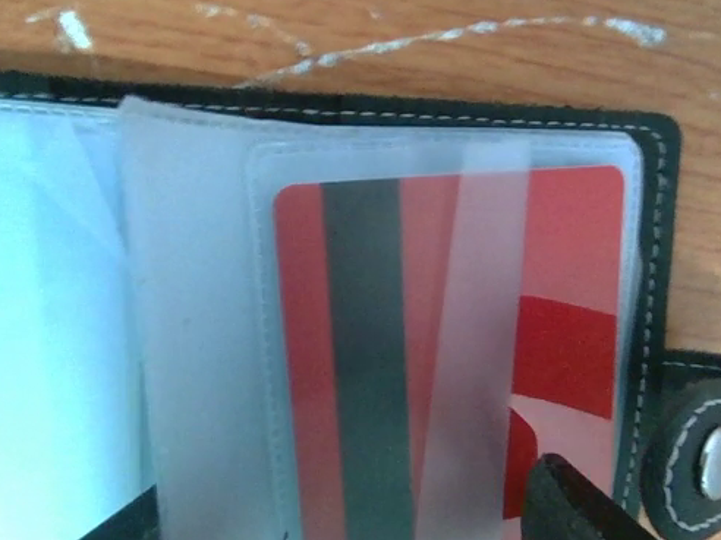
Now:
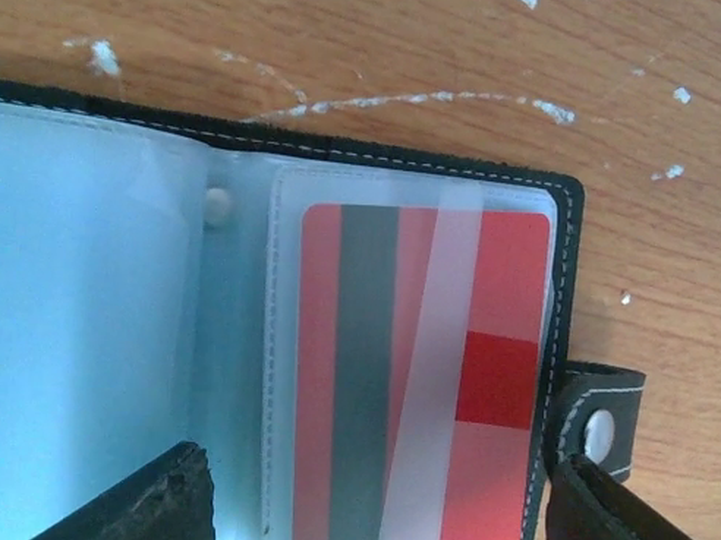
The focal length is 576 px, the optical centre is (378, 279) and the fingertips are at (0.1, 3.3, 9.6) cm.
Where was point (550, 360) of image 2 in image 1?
[641, 351]
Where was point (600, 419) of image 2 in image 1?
[720, 440]
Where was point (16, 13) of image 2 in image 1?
out of view
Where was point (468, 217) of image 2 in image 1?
[506, 181]
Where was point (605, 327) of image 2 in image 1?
[718, 304]
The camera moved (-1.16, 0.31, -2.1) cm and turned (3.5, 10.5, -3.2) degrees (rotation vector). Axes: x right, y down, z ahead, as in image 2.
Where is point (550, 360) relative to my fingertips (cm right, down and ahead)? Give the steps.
Match in image 1: (641, 351)
Lens distortion: small
Corrected for the turn = (641, 351) rotated by (-3.5, -10.5, 3.2) degrees = (519, 393)
Parallax in y = 393 - 360 = 33 px
Pixels from centre = 393 - 279 = 114 px
Depth = (focal length * move down - pixels from centre * move ahead) / parallax = (576 * 0.31 - 114 * (-2.1)) / 33 = (178.56 - (-239.4)) / 33 = 417.96 / 33 = 12.7 cm
Right of the camera = (x - centre x) * depth / focal length = (550 - 378) * 12.7 / 576 = 3.8 cm
Down from the camera = (y - centre y) * depth / focal length = (360 - 279) * 12.7 / 576 = 1.8 cm
From the fingertips = (right, down, depth) - fingertips = (3.8, 1.8, 12.7) - (0.1, 3.3, 9.6) = (3.7, -1.5, 3.1) cm
Between the fingers? no
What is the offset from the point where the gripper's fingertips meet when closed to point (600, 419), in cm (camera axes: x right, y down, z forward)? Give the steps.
Match in image 1: (720, 440)
Lens distortion: small
Corrected for the turn = (720, 440) rotated by (-3.5, -10.5, 3.2) degrees = (585, 478)
Parallax in y = 478 - 419 = 59 px
Pixels from centre = 478 - 279 = 199 px
Depth = (focal length * move down - pixels from centre * move ahead) / parallax = (576 * 0.31 - 199 * (-2.1)) / 59 = (178.56 - (-417.9)) / 59 = 596.46 / 59 = 10.1 cm
Right of the camera = (x - centre x) * depth / focal length = (600 - 378) * 10.1 / 576 = 3.9 cm
Down from the camera = (y - centre y) * depth / focal length = (419 - 279) * 10.1 / 576 = 2.5 cm
From the fingertips = (right, down, depth) - fingertips = (3.9, 2.5, 10.1) - (0.1, 3.3, 9.6) = (3.8, -0.8, 0.5) cm
Between the fingers? maybe
